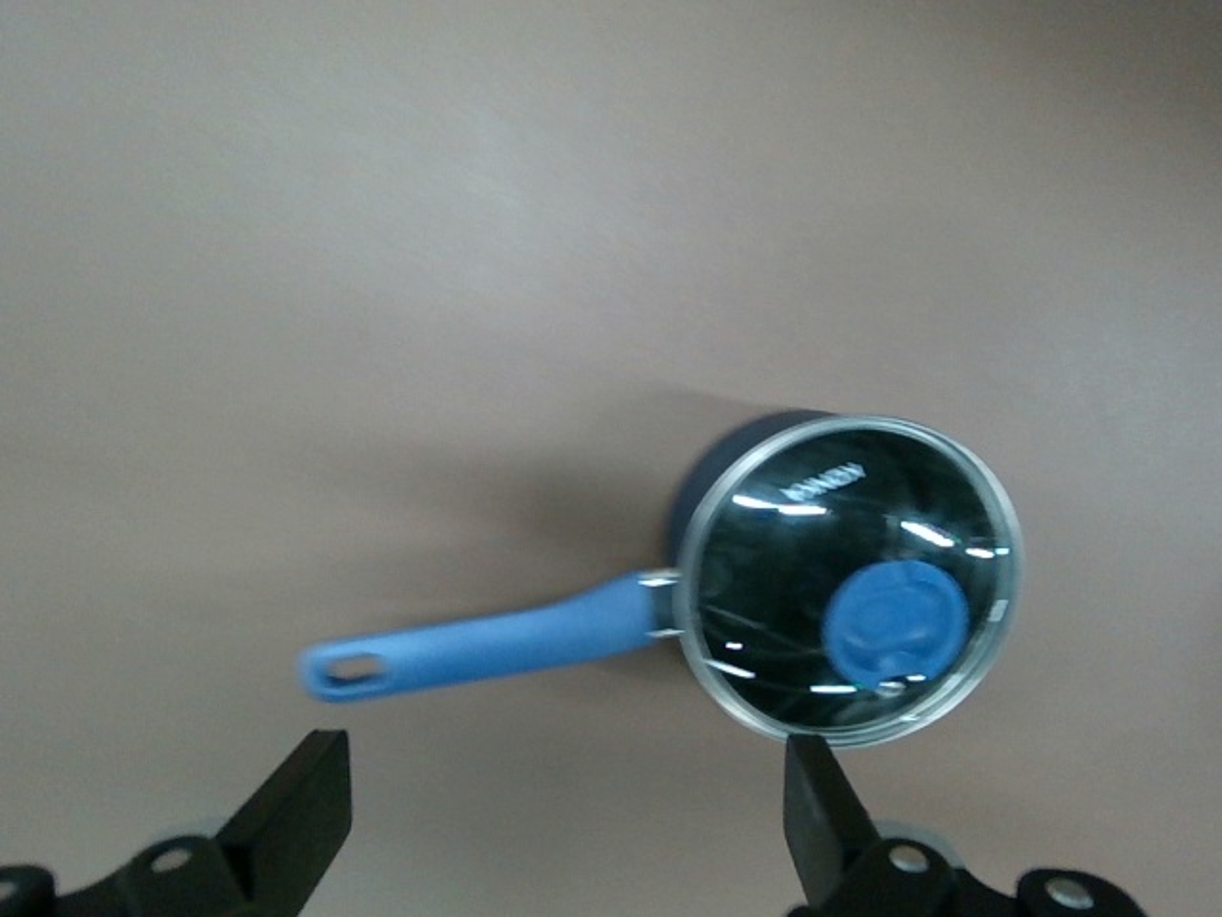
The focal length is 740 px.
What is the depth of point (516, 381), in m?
0.42
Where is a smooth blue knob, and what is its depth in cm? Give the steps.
Location: (892, 619)
Endpoints: (821, 637), (969, 607)
Apparent span = √((969 − 821)² + (637 − 607)²) = 151 px
True span ≈ 6.8 cm
Depth = focal length × true span / apparent span = 740 × 6.8 / 151 = 33.3 cm
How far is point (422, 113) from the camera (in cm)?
38.7
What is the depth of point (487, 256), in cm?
40.3
